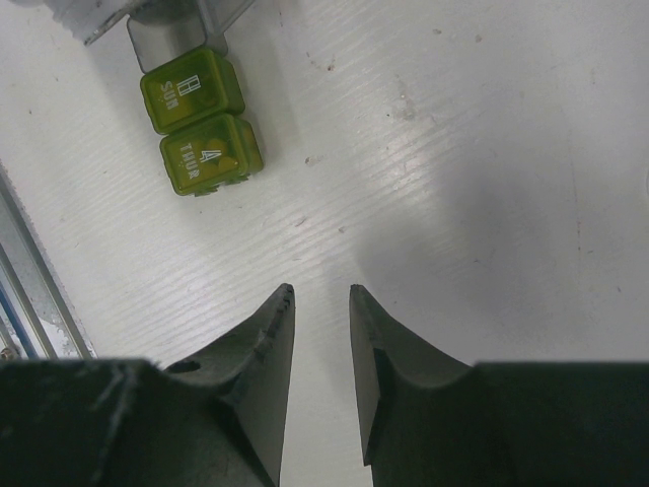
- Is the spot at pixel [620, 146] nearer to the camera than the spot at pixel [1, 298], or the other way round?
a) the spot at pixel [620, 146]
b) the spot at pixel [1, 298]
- a) the spot at pixel [620, 146]
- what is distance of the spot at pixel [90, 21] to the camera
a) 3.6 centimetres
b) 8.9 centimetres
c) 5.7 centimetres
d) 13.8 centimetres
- d) 13.8 centimetres
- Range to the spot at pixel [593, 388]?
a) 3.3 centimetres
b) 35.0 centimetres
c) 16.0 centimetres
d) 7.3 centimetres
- a) 3.3 centimetres
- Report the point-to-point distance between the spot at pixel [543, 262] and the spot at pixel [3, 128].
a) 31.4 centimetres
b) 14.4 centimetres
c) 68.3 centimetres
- a) 31.4 centimetres
